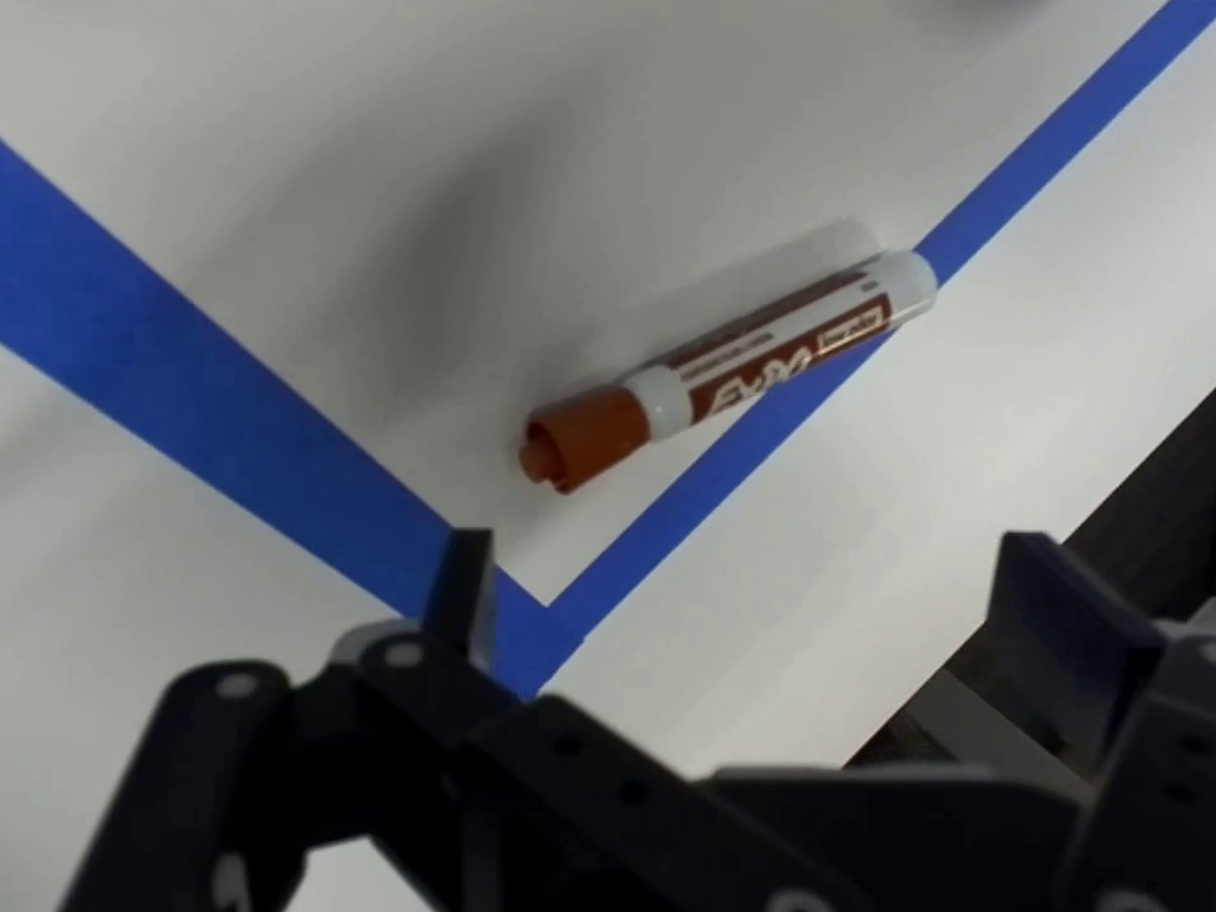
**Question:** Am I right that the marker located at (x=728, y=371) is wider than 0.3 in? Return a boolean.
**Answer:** True

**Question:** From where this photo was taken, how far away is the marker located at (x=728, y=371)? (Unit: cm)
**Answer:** About 21.8 cm

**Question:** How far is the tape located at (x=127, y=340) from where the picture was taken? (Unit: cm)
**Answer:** About 15.1 cm

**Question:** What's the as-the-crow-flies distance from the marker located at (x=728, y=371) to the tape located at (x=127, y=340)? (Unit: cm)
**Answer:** About 12.9 cm

